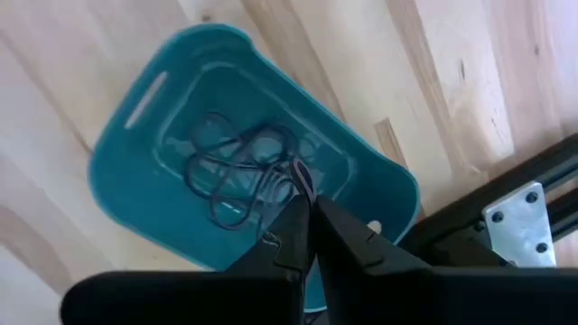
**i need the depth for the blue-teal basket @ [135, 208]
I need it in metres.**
It's 0.144 metres away.

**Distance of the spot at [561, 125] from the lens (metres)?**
It's about 0.231 metres away.

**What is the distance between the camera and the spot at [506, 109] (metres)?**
Approximately 0.220 metres.

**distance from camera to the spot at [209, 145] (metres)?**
The camera is 0.186 metres from the spot at [209, 145].

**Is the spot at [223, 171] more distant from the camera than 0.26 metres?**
no

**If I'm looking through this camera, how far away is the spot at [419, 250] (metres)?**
The spot at [419, 250] sits about 0.225 metres away.

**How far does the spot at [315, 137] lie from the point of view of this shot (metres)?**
Roughly 0.196 metres from the viewpoint.

